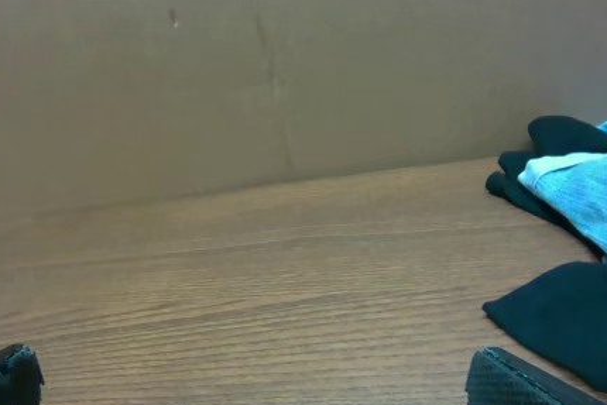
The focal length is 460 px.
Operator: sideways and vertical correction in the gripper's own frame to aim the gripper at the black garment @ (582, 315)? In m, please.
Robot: right by 0.222 meters, down by 0.126 meters
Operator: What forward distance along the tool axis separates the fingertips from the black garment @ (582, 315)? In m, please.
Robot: 0.178 meters
